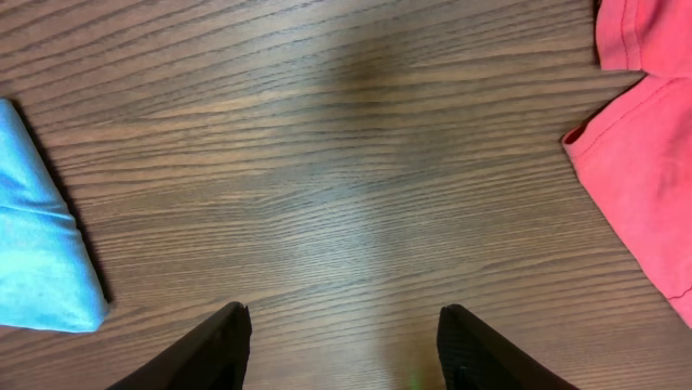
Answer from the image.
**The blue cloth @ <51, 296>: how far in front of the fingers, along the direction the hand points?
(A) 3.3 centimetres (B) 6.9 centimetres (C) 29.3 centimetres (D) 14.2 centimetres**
D

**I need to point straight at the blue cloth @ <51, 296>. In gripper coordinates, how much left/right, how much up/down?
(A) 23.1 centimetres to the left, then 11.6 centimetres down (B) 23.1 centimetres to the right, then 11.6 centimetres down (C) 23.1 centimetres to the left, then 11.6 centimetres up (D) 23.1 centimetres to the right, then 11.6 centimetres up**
A

